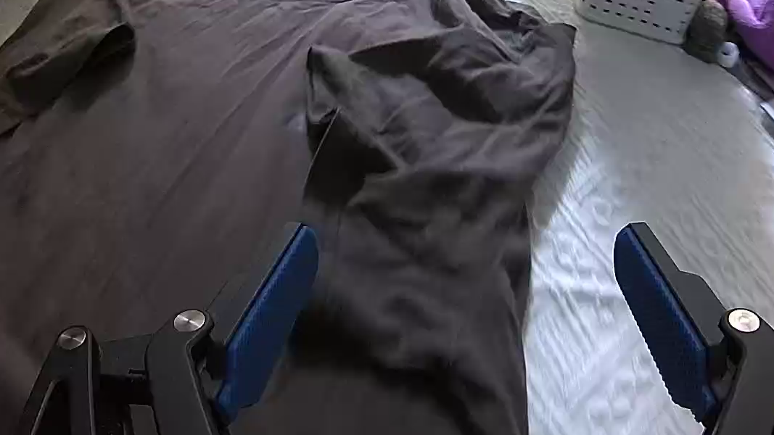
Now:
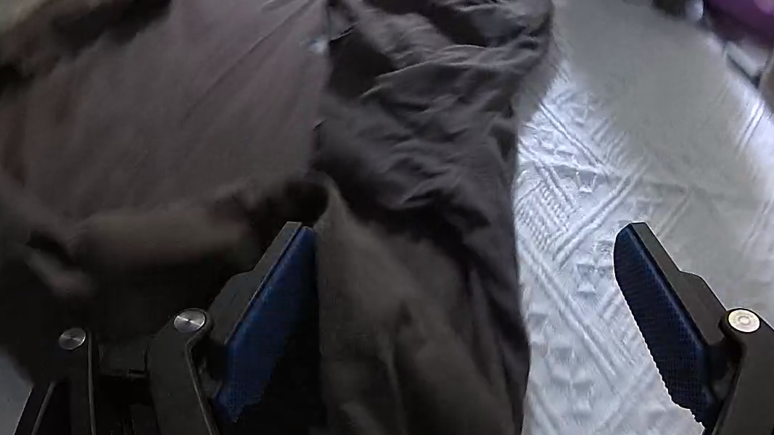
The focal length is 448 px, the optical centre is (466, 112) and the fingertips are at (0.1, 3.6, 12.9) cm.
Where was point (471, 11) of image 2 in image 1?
[478, 76]
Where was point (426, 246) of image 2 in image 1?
[425, 405]
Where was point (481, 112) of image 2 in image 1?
[490, 234]
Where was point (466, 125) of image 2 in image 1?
[472, 256]
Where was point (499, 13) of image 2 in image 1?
[512, 79]
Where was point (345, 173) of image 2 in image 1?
[330, 326]
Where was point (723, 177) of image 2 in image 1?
[753, 284]
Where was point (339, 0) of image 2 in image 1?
[322, 61]
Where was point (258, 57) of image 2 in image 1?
[230, 136]
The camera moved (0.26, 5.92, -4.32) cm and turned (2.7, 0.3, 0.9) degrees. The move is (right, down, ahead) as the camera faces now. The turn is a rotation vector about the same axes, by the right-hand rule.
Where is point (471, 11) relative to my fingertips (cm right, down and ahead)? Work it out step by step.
Same point in image 1: (478, 76)
Lens distortion: small
Without the rotation = (478, 76) rotated by (-2.7, -0.3, -0.9) degrees = (475, 97)
Shift in y = 97 − 11 = 86 px
Pixels from centre = 97 − 112 = -15 px
Depth = (focal length × move down − pixels from centre × move ahead) ÷ shift = (448 × 5.92 − (-15) × (-4.32)) ÷ 86 = (2652.16 − 64.8) ÷ 86 = 2587.36 ÷ 86 = 30.1 cm
Right of the camera = (x − centre x) × depth ÷ focal length = (471 − 466) × 30.1 ÷ 448 = 0.3 cm
Down from the camera = (y − centre y) × depth ÷ focal length = (11 − 112) × 30.1 ÷ 448 = -6.8 cm
From the fingertips = (right, down, depth) − fingertips = (0.3, -6.8, 30.1) − (0.1, 3.6, 12.9) = (0.2, -10.4, 17.2) cm
Is that point where the fingertips would close? no
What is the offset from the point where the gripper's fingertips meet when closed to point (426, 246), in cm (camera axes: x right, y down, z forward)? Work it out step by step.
Same point in image 1: (425, 405)
Lens distortion: too large to triangulate
Estimated depth ≈ 17.1 cm
Right of the camera ≈ -1.6 cm
Down from the camera ≈ 5.3 cm
From the fingertips = (right, down, depth) − fingertips = (-1.6, 5.3, 17.1) − (0.1, 3.6, 12.9) = (-1.7, 1.7, 4.2) cm
Is that point where the fingertips would close? no
